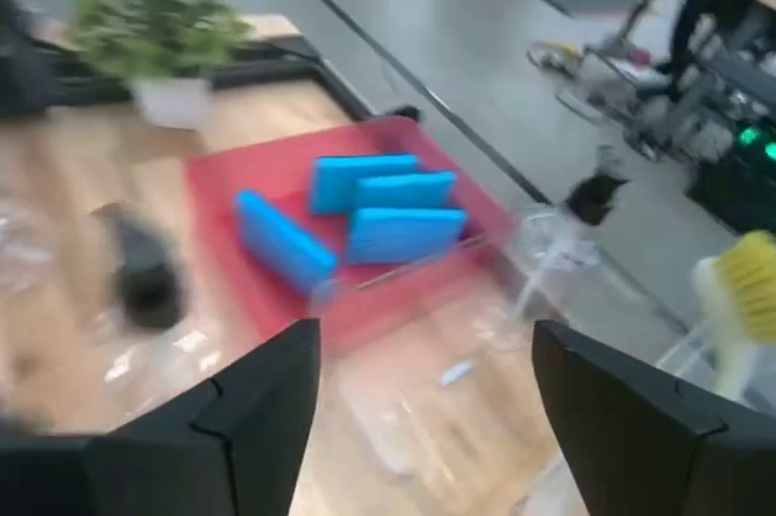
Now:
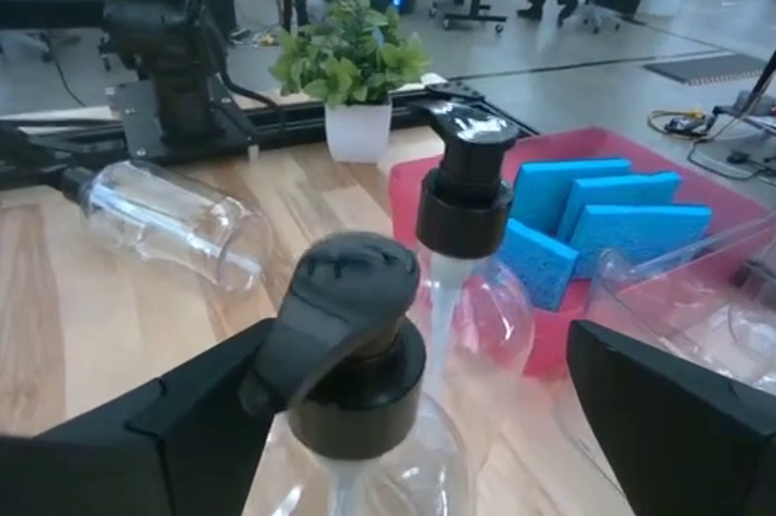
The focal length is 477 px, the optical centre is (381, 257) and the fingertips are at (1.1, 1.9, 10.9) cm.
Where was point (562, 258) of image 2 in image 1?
[320, 262]
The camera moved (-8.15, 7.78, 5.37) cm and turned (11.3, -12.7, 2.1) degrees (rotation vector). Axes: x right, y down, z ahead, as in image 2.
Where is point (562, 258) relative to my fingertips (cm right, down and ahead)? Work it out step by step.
Match in image 1: (320, 262)
Lens distortion: small
Without the rotation = (320, 262) rotated by (-11.3, 12.7, -2.1) degrees = (428, 358)
Shift in x = 428 - 562 = -134 px
Pixels from centre = 428 - 381 = 47 px
Depth = (focal length * move right - pixels from centre * move ahead) / shift = (477 * (-8.15) - 47 * 5.37) / (-134) = (-3887.55 - 252.39) / (-134) = -4139.94 / (-134) = 30.9 cm
Right of the camera = (x - centre x) * depth / focal length = (562 - 381) * 30.9 / 477 = 11.7 cm
Down from the camera = (y - centre y) * depth / focal length = (258 - 257) * 30.9 / 477 = 0.1 cm
Offset = (right, down, depth) - fingertips = (11.7, 0.1, 30.9) - (1.1, 1.9, 10.9) = (10.6, -1.8, 20.0) cm
Between the fingers? no
